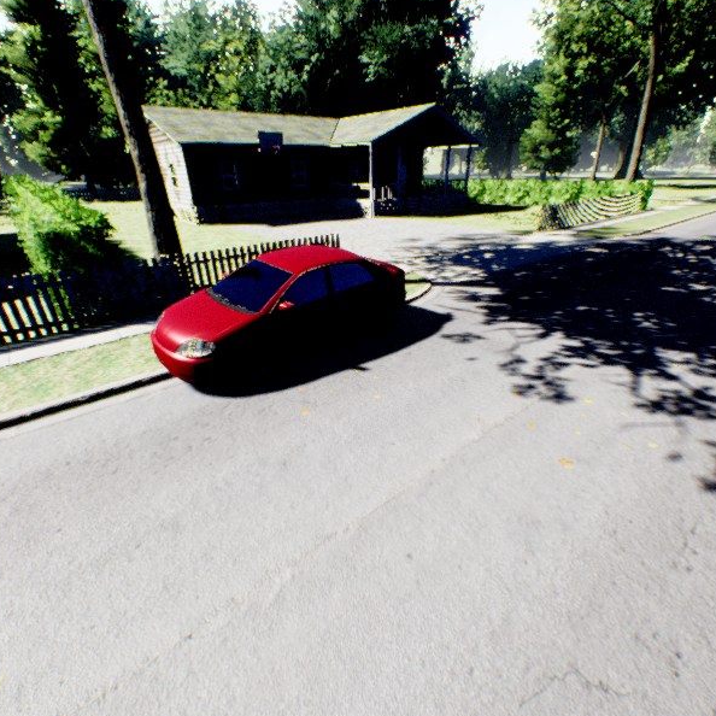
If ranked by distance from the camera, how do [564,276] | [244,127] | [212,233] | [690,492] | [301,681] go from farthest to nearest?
[244,127] → [212,233] → [564,276] → [690,492] → [301,681]

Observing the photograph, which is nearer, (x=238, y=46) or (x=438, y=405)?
(x=438, y=405)

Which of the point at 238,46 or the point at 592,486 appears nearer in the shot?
the point at 592,486

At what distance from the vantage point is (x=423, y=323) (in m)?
8.51

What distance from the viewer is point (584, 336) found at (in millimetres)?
7567

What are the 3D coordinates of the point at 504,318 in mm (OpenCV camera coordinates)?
(3299, -868, 8607)

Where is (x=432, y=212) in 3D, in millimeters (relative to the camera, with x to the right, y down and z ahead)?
(5324, -10325, 27684)

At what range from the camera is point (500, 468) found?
14.2 feet

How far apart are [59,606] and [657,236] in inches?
921

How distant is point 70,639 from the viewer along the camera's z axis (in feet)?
9.37

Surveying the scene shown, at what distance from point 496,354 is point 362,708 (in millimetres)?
5678

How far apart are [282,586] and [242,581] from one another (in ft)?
1.14

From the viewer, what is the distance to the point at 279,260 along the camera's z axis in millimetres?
6934

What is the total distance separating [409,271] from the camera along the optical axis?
40.5 feet

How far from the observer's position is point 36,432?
527 centimetres

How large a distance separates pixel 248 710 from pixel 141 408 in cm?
440

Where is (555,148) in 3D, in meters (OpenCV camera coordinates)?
(38.05, -40.18, 74.43)

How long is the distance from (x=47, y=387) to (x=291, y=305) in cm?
400

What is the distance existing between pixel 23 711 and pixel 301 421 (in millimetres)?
3427

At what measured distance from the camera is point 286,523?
12.2 feet

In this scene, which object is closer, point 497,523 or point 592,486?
point 497,523

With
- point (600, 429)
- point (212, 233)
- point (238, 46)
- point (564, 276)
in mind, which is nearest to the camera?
point (600, 429)

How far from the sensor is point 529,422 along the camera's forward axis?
509cm
